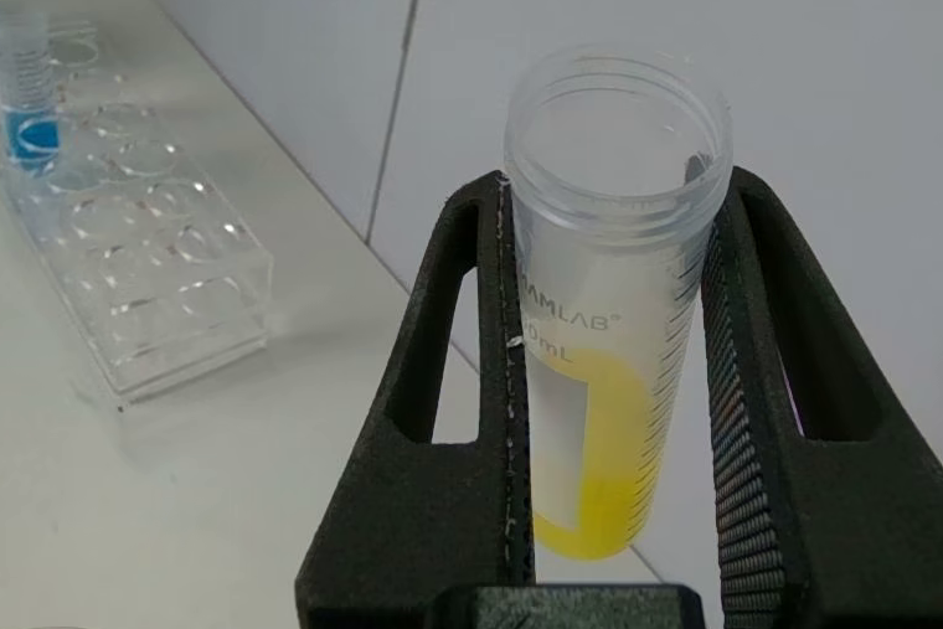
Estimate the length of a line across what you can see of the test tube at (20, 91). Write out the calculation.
Real span ≈ 9.8 cm
Opposite edges: (10, 2), (29, 171)
Span in the image = √((29 − 10)² + (171 − 2)²) = 170 px
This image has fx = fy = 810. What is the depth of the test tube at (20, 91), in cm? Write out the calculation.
Distance from the camera = focal length × real span ÷ span in the image = 810 × 9.8 ÷ 170 = 46.7 cm
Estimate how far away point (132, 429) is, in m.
0.404
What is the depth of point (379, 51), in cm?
46.9
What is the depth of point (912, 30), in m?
0.253
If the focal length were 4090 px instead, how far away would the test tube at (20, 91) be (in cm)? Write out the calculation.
Distance from the camera = focal length × real span ÷ span in the image = 4090 × 9.8 ÷ 170 = 235.8 cm
